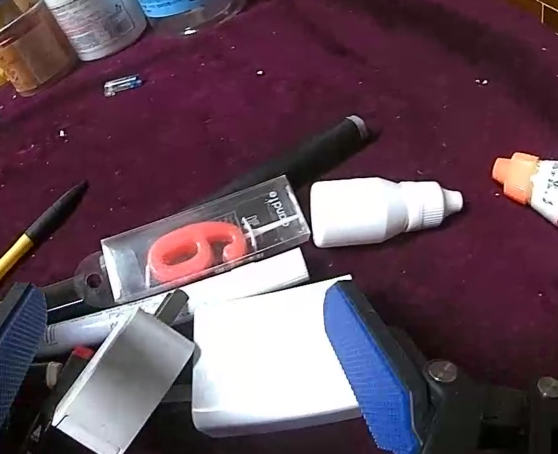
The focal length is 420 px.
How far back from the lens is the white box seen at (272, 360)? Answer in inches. About 5.0 in.
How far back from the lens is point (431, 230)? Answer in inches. About 6.8 in.
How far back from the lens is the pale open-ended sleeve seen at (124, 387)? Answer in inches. About 4.6 in.
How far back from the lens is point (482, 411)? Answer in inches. About 2.8 in.
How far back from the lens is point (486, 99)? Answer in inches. About 8.2 in.
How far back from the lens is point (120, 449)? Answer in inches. About 4.3 in.
